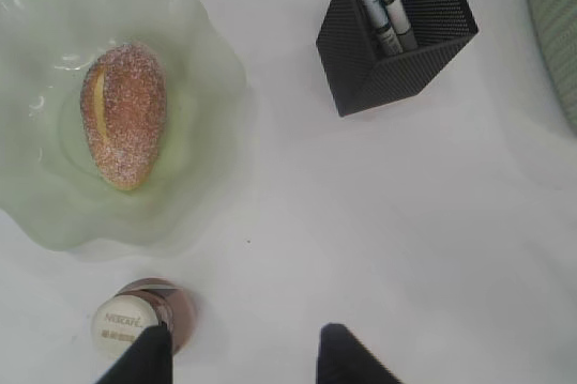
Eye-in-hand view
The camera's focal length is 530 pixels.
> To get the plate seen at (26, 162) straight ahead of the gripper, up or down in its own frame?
down
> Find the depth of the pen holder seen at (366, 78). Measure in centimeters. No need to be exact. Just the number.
37
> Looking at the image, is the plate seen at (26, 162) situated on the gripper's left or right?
left
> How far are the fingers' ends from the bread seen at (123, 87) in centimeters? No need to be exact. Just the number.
31
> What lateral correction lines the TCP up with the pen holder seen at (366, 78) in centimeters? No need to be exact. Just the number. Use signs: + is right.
9
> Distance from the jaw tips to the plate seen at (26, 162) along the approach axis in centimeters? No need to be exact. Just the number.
31
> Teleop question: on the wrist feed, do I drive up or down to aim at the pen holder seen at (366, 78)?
up
